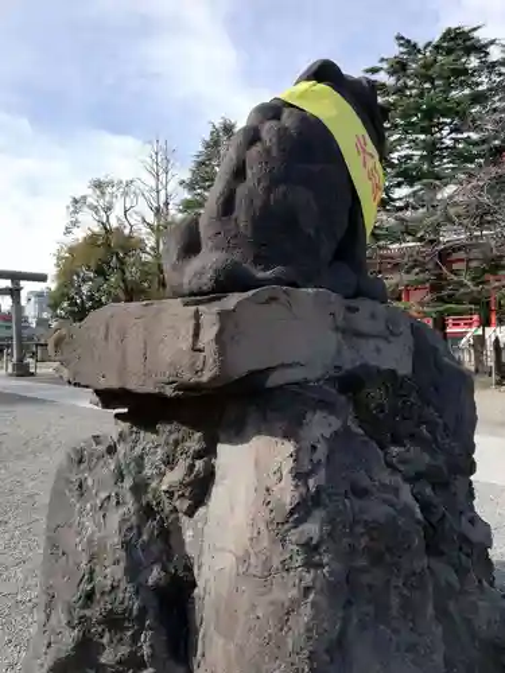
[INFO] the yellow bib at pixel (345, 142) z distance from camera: 353 cm
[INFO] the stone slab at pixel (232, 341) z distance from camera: 286 cm
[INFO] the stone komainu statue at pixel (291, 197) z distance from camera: 335 cm
